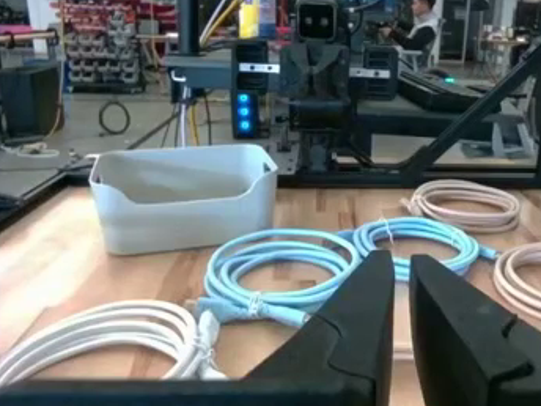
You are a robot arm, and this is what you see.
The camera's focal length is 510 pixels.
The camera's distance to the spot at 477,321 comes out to 70 mm.
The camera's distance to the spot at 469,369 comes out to 64 mm.
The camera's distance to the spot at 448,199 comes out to 684 mm.
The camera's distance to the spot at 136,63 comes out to 5271 mm.
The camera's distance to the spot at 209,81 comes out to 1199 mm.
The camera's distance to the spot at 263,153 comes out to 641 mm.
